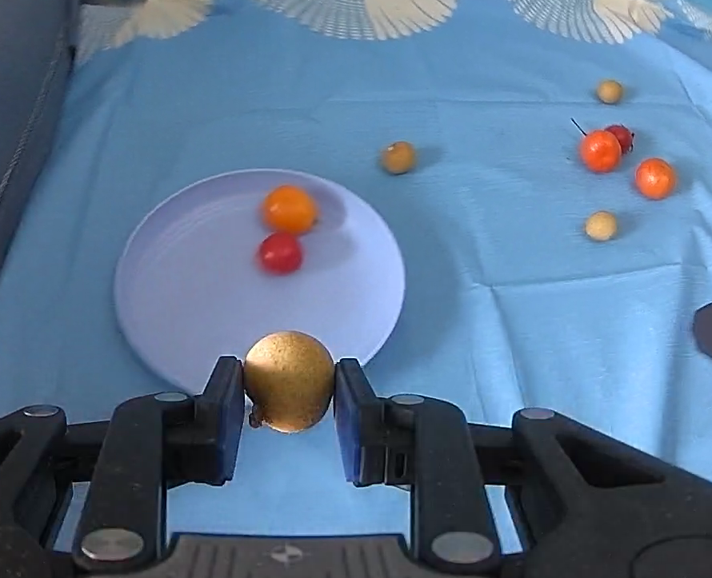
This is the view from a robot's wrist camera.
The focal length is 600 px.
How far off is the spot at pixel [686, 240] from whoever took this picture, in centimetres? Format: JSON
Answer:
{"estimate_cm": 45.6}
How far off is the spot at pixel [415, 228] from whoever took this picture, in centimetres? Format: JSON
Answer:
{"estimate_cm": 45.6}
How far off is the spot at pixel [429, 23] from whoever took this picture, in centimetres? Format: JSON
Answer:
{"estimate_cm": 61.1}
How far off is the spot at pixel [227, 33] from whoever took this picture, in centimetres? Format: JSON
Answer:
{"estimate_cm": 58.1}
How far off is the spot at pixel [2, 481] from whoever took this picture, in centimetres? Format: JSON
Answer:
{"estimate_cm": 6.8}
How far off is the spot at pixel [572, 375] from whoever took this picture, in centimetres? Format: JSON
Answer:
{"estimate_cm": 38.6}
